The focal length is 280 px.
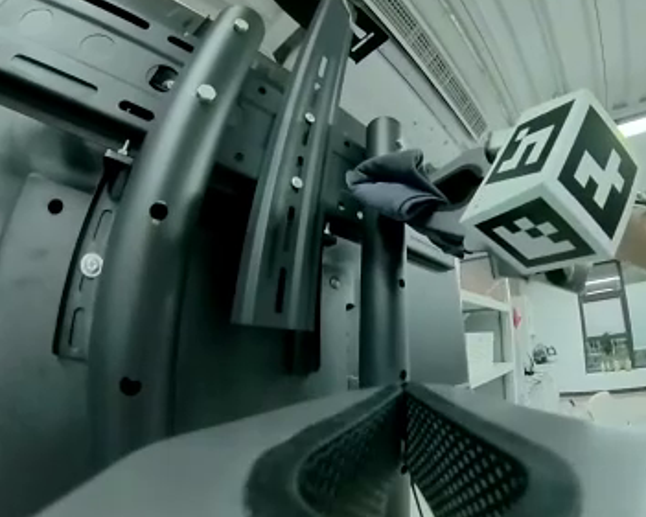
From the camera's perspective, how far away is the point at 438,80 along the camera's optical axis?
127.0cm

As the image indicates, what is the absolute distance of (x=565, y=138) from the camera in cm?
8.7

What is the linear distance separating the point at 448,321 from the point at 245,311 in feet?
1.537

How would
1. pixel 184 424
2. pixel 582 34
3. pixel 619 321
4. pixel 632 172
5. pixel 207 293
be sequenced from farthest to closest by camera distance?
pixel 619 321 → pixel 582 34 → pixel 207 293 → pixel 184 424 → pixel 632 172

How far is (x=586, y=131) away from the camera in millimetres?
86

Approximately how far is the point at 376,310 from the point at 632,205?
22.0 cm

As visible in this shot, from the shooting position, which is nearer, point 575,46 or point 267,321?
point 267,321

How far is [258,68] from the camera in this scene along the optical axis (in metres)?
0.403

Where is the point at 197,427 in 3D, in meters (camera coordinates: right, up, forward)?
(-0.107, -0.137, 0.211)

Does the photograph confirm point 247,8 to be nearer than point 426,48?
Yes

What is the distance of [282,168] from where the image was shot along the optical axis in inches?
10.44

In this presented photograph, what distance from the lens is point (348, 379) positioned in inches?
12.56

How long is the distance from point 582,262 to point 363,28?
594 mm

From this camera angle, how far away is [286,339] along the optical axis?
282mm

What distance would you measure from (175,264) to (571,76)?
2281mm

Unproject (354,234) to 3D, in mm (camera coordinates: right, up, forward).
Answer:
(36, 28, 327)

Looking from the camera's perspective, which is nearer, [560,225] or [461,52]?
[560,225]

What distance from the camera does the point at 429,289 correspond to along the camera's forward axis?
52.7 centimetres

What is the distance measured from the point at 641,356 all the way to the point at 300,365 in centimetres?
567.0

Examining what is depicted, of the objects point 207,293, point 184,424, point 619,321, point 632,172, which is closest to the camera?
point 632,172

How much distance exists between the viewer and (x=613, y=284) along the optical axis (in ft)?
10.179

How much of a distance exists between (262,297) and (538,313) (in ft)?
17.331

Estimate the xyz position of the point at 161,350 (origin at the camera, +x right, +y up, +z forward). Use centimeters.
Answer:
(-8.6, -4.7, 14.0)
